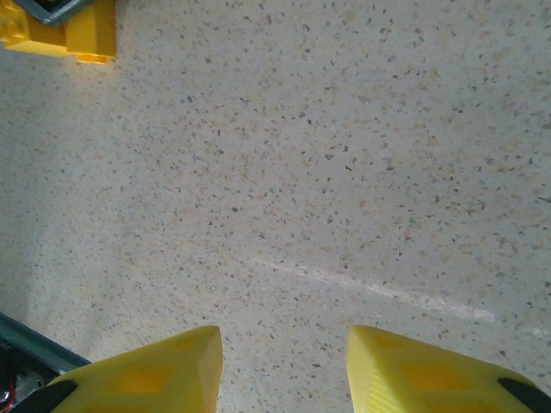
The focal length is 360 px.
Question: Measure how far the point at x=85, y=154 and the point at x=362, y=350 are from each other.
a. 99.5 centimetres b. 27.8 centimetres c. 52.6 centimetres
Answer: b.

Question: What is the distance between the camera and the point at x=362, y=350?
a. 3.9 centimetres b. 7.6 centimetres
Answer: b.

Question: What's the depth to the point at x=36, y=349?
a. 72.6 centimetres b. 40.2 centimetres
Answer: b.

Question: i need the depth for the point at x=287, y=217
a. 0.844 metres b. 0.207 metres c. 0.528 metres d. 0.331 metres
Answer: b.

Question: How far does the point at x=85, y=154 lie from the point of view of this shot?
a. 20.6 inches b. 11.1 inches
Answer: b.

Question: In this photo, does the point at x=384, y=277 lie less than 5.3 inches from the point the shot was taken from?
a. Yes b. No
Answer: b.

